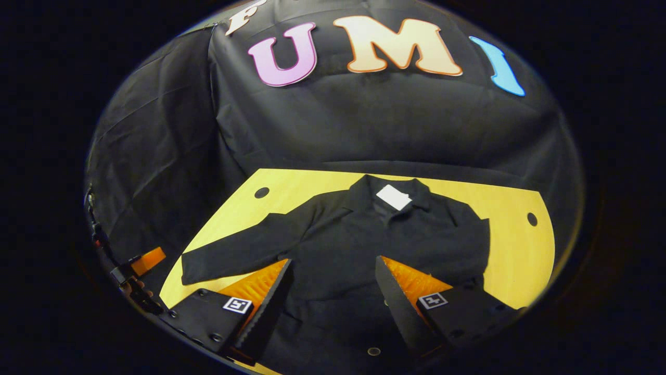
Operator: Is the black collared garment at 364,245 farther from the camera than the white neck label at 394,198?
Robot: no
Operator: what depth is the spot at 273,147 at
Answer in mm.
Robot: approx. 692 millimeters
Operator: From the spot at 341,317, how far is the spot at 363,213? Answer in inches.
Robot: approx. 10 inches
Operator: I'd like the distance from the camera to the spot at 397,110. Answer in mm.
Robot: approx. 429 millimeters
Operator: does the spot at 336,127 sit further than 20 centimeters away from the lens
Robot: yes
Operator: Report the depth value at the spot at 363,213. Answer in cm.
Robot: approx. 37 centimeters
